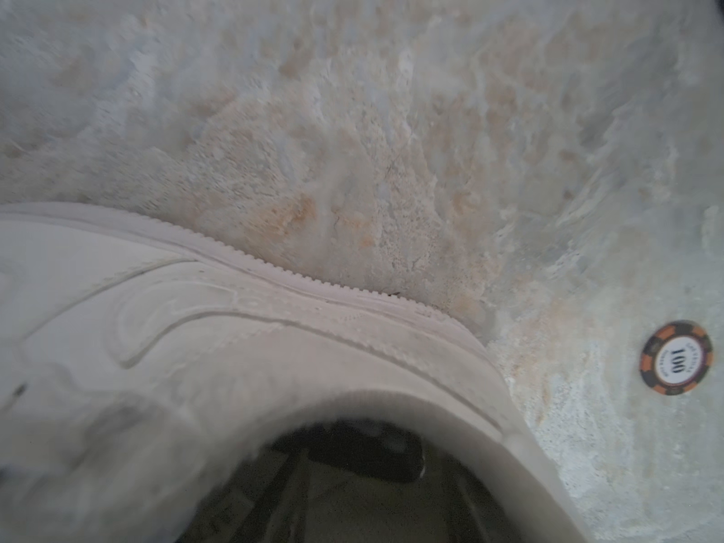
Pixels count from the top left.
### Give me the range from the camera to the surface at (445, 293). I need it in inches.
Close to 6.4 inches.

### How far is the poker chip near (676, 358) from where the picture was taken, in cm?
Looks like 16.7 centimetres.

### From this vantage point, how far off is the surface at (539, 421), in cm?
17.2 centimetres.

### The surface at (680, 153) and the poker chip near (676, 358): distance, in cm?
Best guess: 10.6 centimetres.

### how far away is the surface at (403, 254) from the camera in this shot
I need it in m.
Close to 0.159 metres.

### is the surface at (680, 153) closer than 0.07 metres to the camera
No

